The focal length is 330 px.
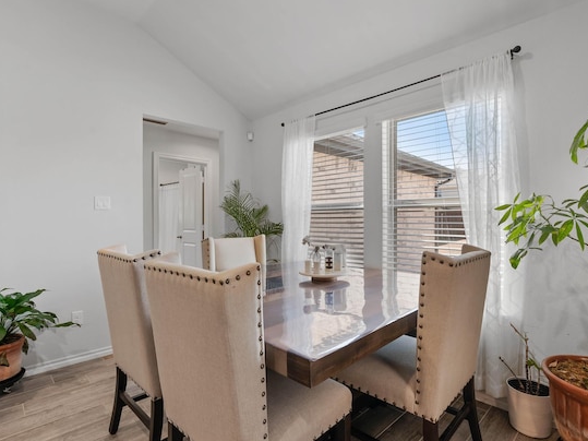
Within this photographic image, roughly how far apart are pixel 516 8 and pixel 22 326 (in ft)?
12.4

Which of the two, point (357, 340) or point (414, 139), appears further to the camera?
point (414, 139)

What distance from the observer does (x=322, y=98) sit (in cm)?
335

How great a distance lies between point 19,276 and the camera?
2.62 meters

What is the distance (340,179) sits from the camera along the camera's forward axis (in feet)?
10.8

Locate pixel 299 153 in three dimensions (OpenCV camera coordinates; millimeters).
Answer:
(64, -713, 3482)

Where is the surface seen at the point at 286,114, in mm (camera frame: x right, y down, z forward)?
(-80, -1215, 3753)

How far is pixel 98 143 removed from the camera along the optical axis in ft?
9.81

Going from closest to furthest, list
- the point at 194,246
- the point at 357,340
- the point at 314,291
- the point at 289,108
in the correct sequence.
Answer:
the point at 357,340 < the point at 314,291 < the point at 289,108 < the point at 194,246

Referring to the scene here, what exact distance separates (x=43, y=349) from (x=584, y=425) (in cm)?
348

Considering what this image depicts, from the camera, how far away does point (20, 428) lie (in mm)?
1923

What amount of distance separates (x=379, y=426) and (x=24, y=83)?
3.50m

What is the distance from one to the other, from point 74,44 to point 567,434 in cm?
416

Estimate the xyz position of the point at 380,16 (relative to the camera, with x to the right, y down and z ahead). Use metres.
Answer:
(0.62, -1.46, 2.33)

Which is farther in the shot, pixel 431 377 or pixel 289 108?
pixel 289 108

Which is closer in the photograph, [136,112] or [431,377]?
[431,377]

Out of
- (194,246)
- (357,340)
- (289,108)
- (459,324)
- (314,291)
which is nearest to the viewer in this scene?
(357,340)

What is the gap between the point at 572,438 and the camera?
1338 millimetres

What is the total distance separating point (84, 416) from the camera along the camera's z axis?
2030 millimetres

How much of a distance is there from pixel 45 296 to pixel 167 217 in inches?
110

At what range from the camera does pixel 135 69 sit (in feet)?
10.6

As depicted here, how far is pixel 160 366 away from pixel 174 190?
464cm

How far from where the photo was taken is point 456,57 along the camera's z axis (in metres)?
2.36
